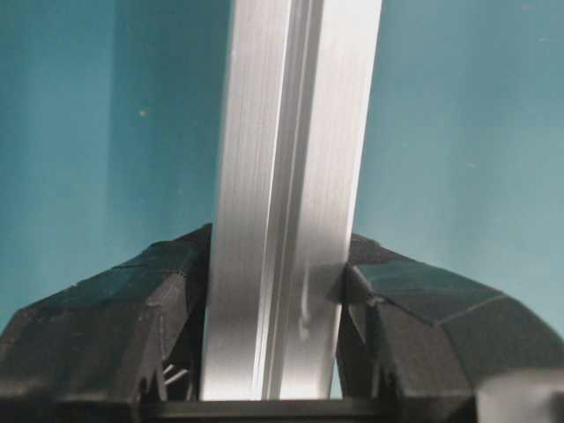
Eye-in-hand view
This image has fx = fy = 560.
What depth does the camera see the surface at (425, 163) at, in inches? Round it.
Its depth is about 11 in.
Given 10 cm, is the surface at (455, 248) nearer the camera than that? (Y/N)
N.
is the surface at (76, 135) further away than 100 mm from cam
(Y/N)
Y.
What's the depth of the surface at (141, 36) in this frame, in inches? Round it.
10 in from the camera.
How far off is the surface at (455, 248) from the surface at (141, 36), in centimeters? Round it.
They're about 19 cm apart.
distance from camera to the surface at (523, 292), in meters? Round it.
0.29 m from the camera.
